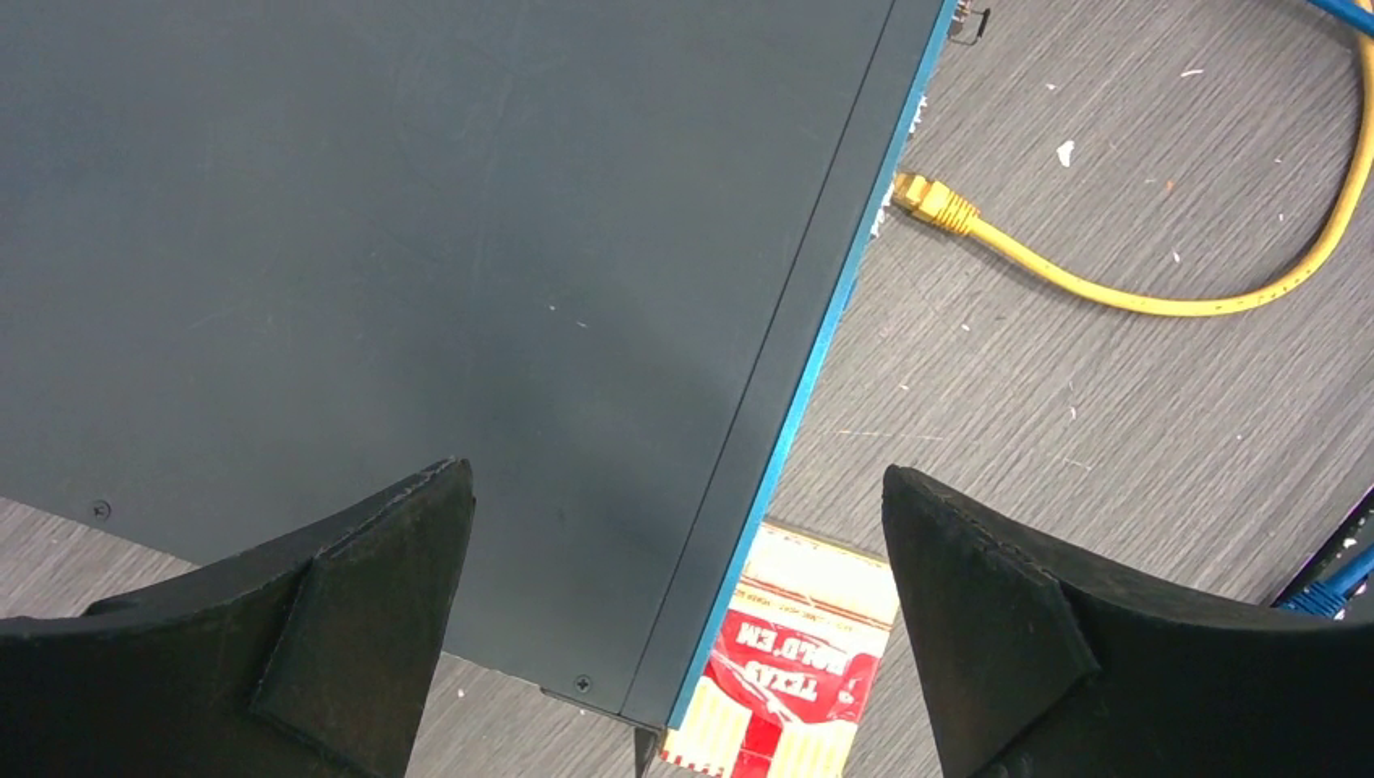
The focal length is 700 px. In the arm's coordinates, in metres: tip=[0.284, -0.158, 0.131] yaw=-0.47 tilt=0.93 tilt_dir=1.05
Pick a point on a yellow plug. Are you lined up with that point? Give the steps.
Yellow plug: pixel (922, 195)
Where the gripper would land, going straight down: (663, 463)
Offset right in the picture ~ 0.098 m
Offset up in the picture ~ 0.099 m
Picture right, in the arm's axes = (cos(yaw), sin(yaw)) = (cos(-0.47), sin(-0.47)) = (0.892, -0.453)
Picture up, in the arm's axes = (-sin(yaw), cos(yaw)) = (0.453, 0.892)
Move = offset right * picture right + offset up * picture up = 0.098 * (0.892, -0.453) + 0.099 * (0.453, 0.892) = (0.132, 0.044) m
Target = tip + move = (0.284, -0.158) + (0.132, 0.044) = (0.416, -0.114) m
Distance to move = sqrt(0.132**2 + 0.044**2) = 0.139 m
Lined up (within 0.02 m)? 0.139 >= 0.02, so no
